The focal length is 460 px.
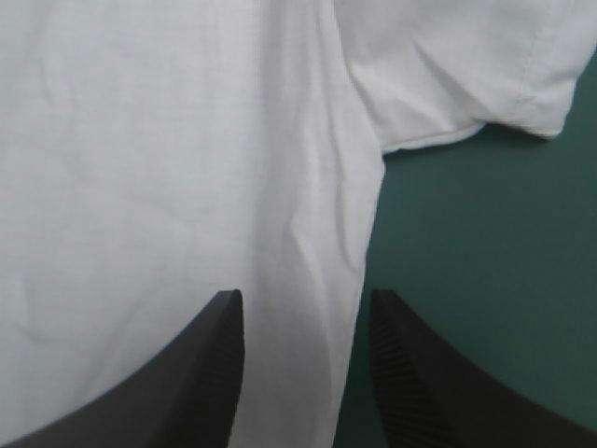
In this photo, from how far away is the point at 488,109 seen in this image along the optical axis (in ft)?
0.493

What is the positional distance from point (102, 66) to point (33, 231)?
65 millimetres

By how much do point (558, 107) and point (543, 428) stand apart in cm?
12.2

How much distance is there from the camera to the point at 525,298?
0.517 ft

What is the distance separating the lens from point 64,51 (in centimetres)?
17.3

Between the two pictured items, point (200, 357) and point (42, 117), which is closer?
point (200, 357)

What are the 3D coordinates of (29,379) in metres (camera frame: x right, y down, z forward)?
(-0.089, 0.059, 0.155)

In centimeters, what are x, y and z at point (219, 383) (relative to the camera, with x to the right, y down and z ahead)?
(-1.6, 3.7, 9.5)

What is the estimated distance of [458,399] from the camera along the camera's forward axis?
7.1 cm

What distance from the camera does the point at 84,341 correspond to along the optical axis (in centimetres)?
15.7

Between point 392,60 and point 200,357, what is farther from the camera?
point 392,60

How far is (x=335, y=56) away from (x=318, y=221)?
5.7 centimetres

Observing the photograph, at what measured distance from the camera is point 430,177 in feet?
0.543

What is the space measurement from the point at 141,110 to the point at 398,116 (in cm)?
9.3

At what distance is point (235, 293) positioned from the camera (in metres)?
0.115

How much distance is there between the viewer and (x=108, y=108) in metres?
0.170

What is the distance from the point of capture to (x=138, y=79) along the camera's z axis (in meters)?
0.173

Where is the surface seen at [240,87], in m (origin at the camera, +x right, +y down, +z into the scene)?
(-0.021, -0.043, 0.172)

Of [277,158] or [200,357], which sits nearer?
[200,357]

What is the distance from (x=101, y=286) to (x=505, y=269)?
0.457ft
